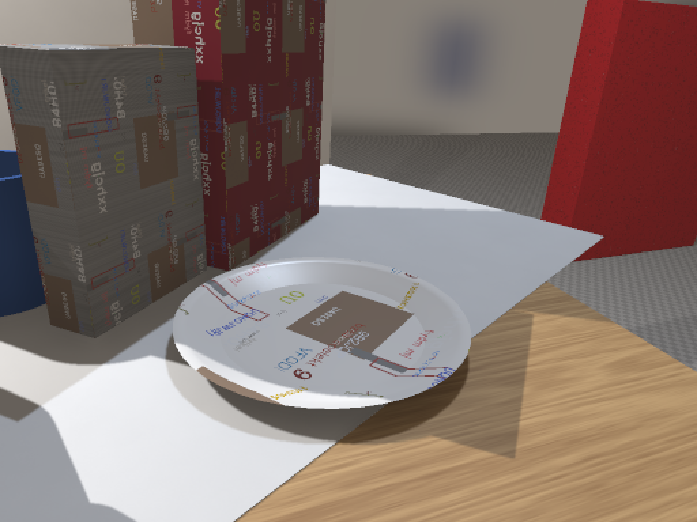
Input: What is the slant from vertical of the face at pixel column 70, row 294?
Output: 0 degrees
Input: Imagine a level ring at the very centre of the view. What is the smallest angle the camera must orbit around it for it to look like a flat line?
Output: 23 degrees
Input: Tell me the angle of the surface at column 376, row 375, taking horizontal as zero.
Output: 1 degree
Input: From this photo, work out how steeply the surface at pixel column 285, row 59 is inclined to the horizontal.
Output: 90 degrees
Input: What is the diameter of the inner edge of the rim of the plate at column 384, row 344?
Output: 0.16 meters
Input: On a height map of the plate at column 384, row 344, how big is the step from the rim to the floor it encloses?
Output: 0.01 meters
